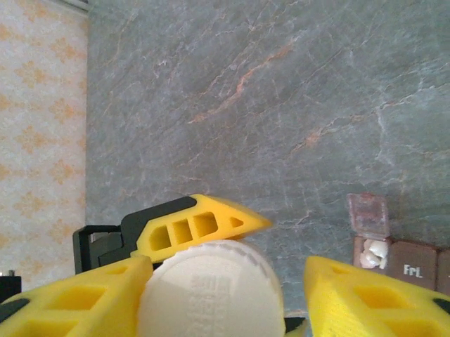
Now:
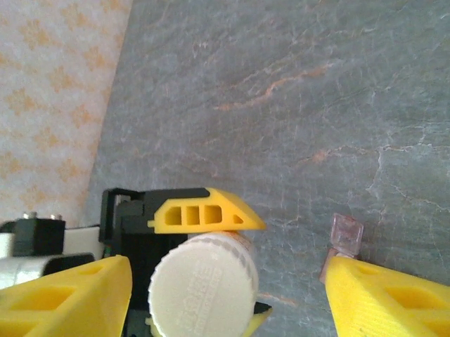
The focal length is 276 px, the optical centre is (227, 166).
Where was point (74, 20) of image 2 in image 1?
[32, 77]
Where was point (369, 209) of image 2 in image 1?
[386, 180]
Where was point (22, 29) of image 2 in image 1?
out of view
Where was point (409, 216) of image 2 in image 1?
[435, 174]
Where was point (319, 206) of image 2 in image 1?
[328, 193]
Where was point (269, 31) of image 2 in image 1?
[224, 27]
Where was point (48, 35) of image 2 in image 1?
[8, 98]
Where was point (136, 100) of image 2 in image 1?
[112, 139]
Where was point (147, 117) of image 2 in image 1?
[126, 153]
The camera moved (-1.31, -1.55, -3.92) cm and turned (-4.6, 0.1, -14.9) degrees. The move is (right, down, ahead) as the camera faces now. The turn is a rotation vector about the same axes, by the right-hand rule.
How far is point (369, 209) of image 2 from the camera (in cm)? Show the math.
In image 1: (386, 180)
Lens distortion: small
With the camera's turn undone = (386, 180) rotated by (4.6, -0.1, 14.9) degrees = (378, 198)
Parallax in y = 198 - 209 = -11 px
Pixels from centre = 198 - 166 = 32 px
Depth = (focal length × move down - pixels from centre × move ahead) / parallax = (276 × (-1.55) - 32 × (-3.92)) / (-11) = (-427.8 - (-125.44)) / (-11) = -302.36 / (-11) = 27.5 cm
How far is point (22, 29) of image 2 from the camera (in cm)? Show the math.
In image 1: out of view, so can't triangulate
Estimated depth ≈ 55.2 cm
